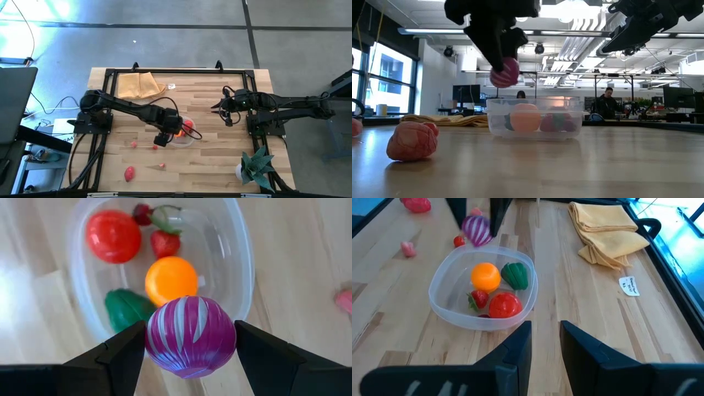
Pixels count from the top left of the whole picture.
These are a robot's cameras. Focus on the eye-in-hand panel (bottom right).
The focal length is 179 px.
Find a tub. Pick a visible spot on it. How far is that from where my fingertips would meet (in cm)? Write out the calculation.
Where the fingertips would meet: at (547, 328), depth ≈ 10.9 cm
Tub: at (439, 280), depth ≈ 34.5 cm
Ahead = object depth − fingertip depth = 34.5 − 10.9 = 23.6 cm
Right of the fingertips ≈ -18.7 cm
Down from the fingertips ≈ -5.3 cm
Distance = √(ahead² + right² + down²) = √(23.6² + (-18.7)² + (-5.3)²) = 30.6 cm
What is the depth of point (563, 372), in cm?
27.5
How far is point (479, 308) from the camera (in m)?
0.307
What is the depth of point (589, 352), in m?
0.066
